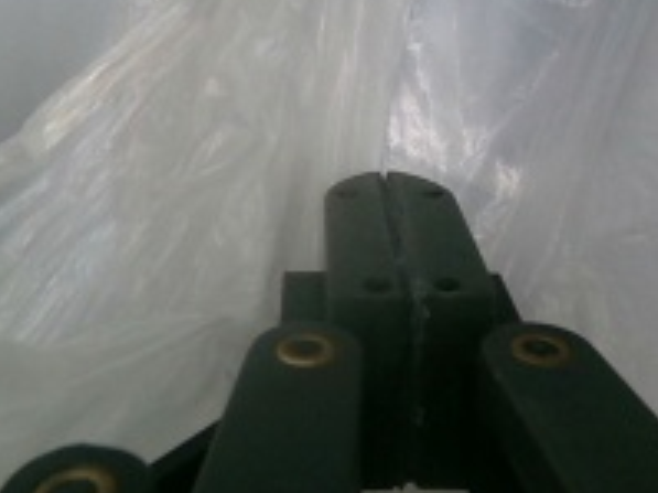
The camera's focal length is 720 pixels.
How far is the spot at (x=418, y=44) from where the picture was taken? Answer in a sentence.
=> The distance between the lens and the spot at (x=418, y=44) is 11.6 centimetres.
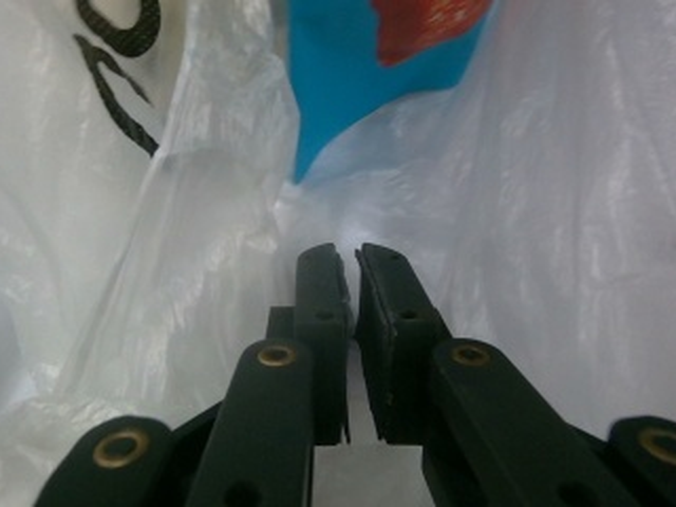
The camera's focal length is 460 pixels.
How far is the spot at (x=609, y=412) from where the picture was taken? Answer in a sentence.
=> The distance between the lens and the spot at (x=609, y=412) is 10.0 centimetres.
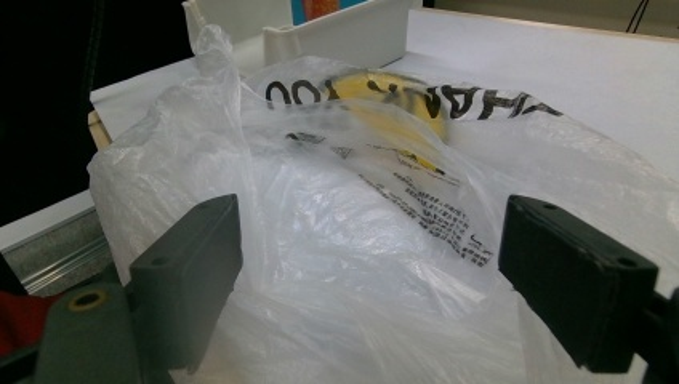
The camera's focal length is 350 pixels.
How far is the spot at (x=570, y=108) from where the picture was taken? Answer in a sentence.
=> The distance between the lens and the spot at (x=570, y=108) is 29.8 centimetres.
